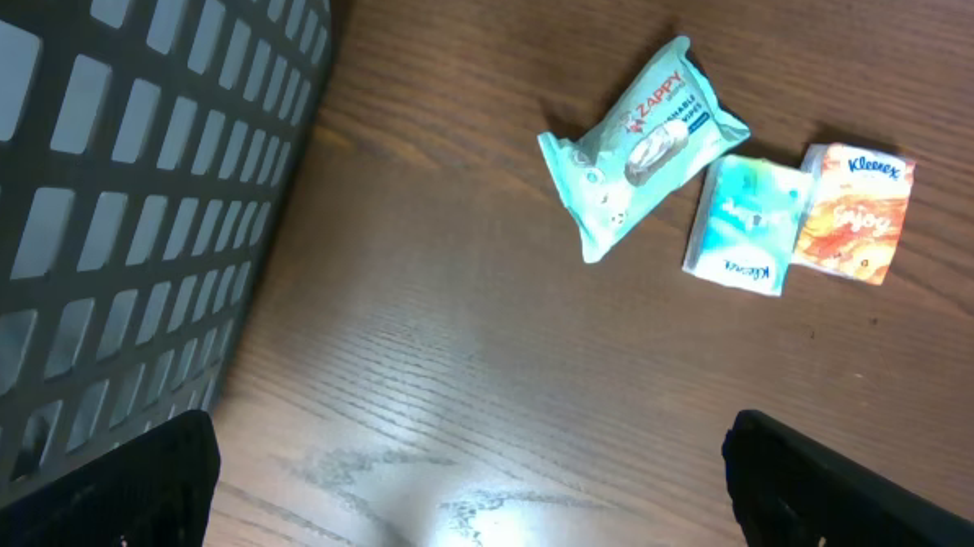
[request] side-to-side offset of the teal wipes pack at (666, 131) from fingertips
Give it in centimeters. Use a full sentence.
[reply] The side offset from the fingertips to the teal wipes pack at (666, 131) works out to 11.2 centimeters right.
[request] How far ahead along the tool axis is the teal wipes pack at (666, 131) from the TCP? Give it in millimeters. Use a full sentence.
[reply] Projected onto the approach axis, the distance from the fingertips to the teal wipes pack at (666, 131) comes to 226 millimeters.
